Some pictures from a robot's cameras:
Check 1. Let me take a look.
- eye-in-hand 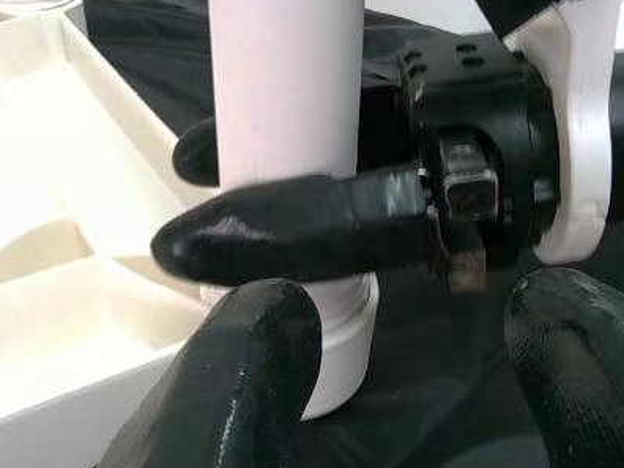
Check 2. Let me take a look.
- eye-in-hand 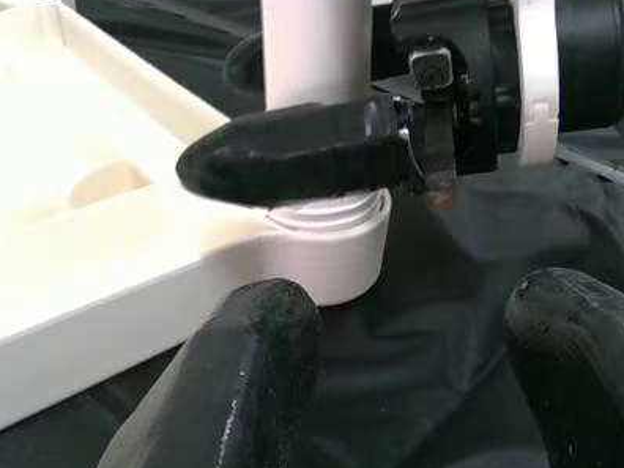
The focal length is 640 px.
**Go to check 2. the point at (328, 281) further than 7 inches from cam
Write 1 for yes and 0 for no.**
1

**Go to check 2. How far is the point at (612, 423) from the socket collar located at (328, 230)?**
roughly 5.6 inches

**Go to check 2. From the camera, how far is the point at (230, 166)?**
roughly 6.9 inches

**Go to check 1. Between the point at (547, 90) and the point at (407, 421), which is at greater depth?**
the point at (407, 421)

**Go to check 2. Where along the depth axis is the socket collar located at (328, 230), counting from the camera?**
roughly 8.0 inches

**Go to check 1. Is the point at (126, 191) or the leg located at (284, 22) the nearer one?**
the leg located at (284, 22)

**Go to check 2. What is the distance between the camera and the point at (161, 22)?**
roughly 19.0 inches

